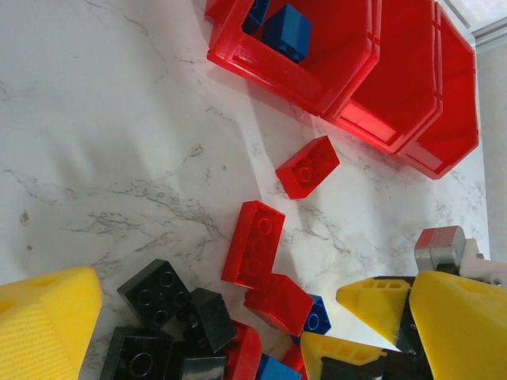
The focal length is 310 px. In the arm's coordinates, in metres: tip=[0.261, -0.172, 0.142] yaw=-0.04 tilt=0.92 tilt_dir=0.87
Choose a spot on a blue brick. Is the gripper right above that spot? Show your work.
Blue brick: pixel (318, 324)
Going straight down, the gripper lands at: (126, 259)
Gap right in the picture ≈ 0.155 m
Gap up in the picture ≈ -0.058 m
Picture right, in the arm's axes = (cos(yaw), sin(yaw)) = (cos(-0.04), sin(-0.04)) = (0.999, -0.040)
Picture up, in the arm's axes = (-sin(yaw), cos(yaw)) = (0.040, 0.999)
Move = gap right * picture right + gap up * picture up = 0.155 * (0.999, -0.040) + (-0.058) * (0.040, 0.999) = (0.153, -0.064) m
New position = tip + move = (0.261, -0.172) + (0.153, -0.064) = (0.414, -0.236) m
Distance to move = sqrt(0.153^2 + (-0.064)^2) = 0.166 m
Lined up (within 0.02 m)? 0.166 >= 0.02, so no
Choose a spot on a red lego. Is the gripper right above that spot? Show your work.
Red lego: pixel (314, 162)
Going straight down, the gripper lands at: (126, 259)
Gap right in the picture ≈ 0.155 m
Gap up in the picture ≈ 0.084 m
Picture right, in the arm's axes = (cos(yaw), sin(yaw)) = (cos(-0.04), sin(-0.04)) = (0.999, -0.040)
Picture up, in the arm's axes = (-sin(yaw), cos(yaw)) = (0.040, 0.999)
Move = gap right * picture right + gap up * picture up = 0.155 * (0.999, -0.040) + 0.084 * (0.040, 0.999) = (0.158, 0.078) m
New position = tip + move = (0.261, -0.172) + (0.158, 0.078) = (0.419, -0.094) m
Distance to move = sqrt(0.158^2 + 0.078^2) = 0.176 m
Lined up (within 0.02 m)? 0.176 >= 0.02, so no
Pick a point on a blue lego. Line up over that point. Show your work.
Blue lego: pixel (287, 31)
Going straight down, the gripper lands at: (126, 259)
Gap right in the picture ≈ 0.107 m
Gap up in the picture ≈ 0.189 m
Picture right, in the arm's axes = (cos(yaw), sin(yaw)) = (cos(-0.04), sin(-0.04)) = (0.999, -0.040)
Picture up, in the arm's axes = (-sin(yaw), cos(yaw)) = (0.040, 0.999)
Move = gap right * picture right + gap up * picture up = 0.107 * (0.999, -0.040) + 0.189 * (0.040, 0.999) = (0.114, 0.185) m
New position = tip + move = (0.261, -0.172) + (0.114, 0.185) = (0.375, 0.013) m
Distance to move = sqrt(0.114^2 + 0.185^2) = 0.217 m
Lined up already (within 0.02 m)? 0.217 >= 0.02, so no
